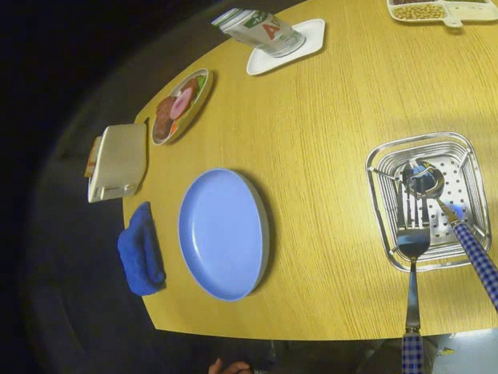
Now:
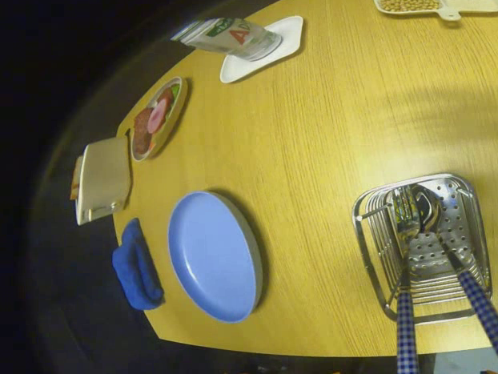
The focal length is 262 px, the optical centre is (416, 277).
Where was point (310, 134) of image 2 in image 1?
[328, 121]
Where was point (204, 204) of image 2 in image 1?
[221, 179]
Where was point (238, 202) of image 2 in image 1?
[254, 179]
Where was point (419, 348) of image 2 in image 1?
[422, 328]
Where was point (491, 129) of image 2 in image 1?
[489, 117]
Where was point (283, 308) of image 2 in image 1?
[285, 286]
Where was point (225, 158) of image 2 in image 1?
[245, 141]
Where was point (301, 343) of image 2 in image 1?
[300, 325]
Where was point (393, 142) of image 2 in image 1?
[402, 128]
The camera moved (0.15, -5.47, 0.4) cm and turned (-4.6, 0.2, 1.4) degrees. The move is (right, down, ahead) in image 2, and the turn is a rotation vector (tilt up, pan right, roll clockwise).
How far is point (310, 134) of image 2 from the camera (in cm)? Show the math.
Same point in image 1: (328, 121)
Lens distortion: too large to triangulate
Depth ≈ 21.9 cm
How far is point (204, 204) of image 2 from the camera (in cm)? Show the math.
Same point in image 1: (221, 179)
Lens distortion: too large to triangulate
Depth ≈ 25.2 cm
